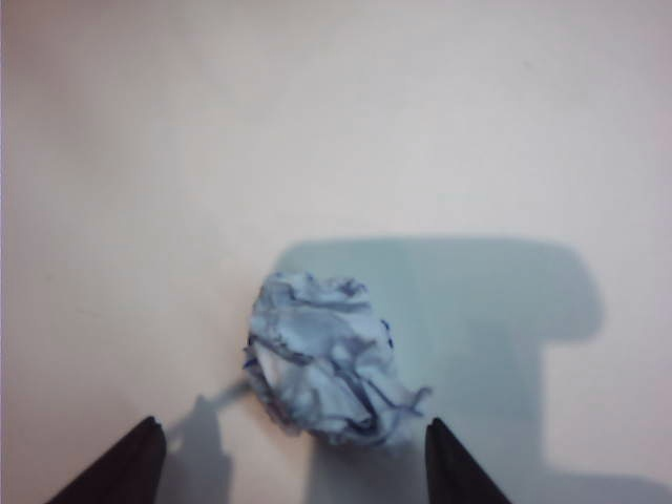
Which has the lower depth value, the spot at pixel 557,312 or the off-white table near 158,158? -> spot at pixel 557,312
Work out how far the spot at pixel 544,362 is from the camera's viewpoint. [millimetres] Just the number. -> 115
need distance the off-white table near 158,158 to the spot at pixel 544,362
[millimetres] Just the number. -> 119
distance camera the spot at pixel 601,474
[millimetres] Just the number. -> 109
